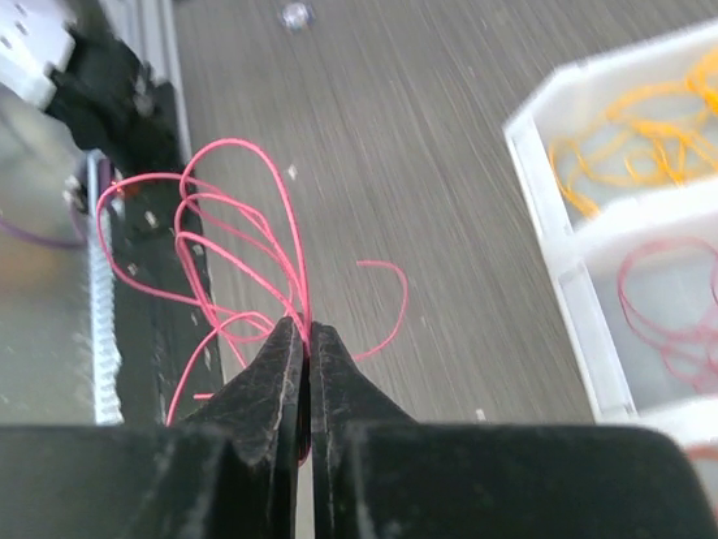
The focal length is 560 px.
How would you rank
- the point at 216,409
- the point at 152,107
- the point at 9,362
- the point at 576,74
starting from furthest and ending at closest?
1. the point at 152,107
2. the point at 9,362
3. the point at 576,74
4. the point at 216,409

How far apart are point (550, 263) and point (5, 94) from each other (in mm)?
728

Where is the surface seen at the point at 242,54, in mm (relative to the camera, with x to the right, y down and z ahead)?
(-131, -241, 620)

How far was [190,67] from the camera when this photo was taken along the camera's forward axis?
63.5 cm

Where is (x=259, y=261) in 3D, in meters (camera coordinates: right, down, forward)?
(-0.091, -0.008, 0.504)

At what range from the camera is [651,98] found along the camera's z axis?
44.9 centimetres

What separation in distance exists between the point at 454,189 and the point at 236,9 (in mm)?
373

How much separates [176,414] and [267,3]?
469 mm

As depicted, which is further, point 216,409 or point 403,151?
point 403,151

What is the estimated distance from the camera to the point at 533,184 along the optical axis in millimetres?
419

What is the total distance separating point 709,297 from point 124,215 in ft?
1.68

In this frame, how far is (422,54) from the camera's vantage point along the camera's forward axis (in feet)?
1.79

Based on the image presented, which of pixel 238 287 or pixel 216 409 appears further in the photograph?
pixel 238 287

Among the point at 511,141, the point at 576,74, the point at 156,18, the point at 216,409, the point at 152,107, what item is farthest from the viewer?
the point at 156,18

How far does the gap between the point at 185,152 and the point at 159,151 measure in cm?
3.3

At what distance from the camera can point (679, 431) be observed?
0.997ft

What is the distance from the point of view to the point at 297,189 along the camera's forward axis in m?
0.53

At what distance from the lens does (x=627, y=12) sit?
19.74 inches

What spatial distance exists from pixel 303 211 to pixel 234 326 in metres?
0.12

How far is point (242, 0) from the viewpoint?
2.155 feet

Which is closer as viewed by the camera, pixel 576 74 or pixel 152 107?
pixel 576 74

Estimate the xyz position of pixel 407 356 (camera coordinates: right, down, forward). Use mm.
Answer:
(36, 66, 433)

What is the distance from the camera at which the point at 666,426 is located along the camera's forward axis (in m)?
0.31
